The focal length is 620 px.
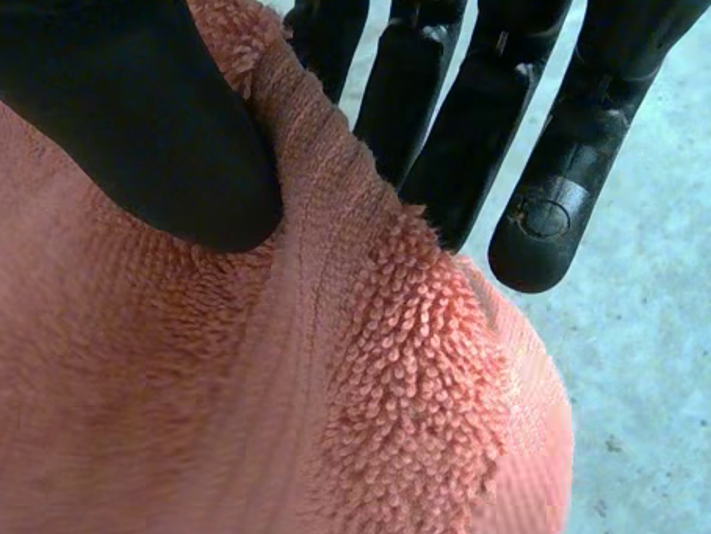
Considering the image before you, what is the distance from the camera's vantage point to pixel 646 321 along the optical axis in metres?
0.597

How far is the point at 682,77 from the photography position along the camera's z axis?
26.52 inches

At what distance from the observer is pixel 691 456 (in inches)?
22.24

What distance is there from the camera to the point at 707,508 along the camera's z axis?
1.815 feet

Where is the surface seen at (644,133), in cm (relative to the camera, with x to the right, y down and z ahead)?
(30.2, -13.9, 65.3)

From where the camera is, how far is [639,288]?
0.606 meters

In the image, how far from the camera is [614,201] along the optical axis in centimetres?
62.9

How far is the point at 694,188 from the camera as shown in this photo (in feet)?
2.098

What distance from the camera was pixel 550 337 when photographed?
1.925 ft

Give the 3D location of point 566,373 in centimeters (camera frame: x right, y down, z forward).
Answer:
(19.6, 9.9, 57.7)

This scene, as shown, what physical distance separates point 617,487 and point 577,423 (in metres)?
0.065

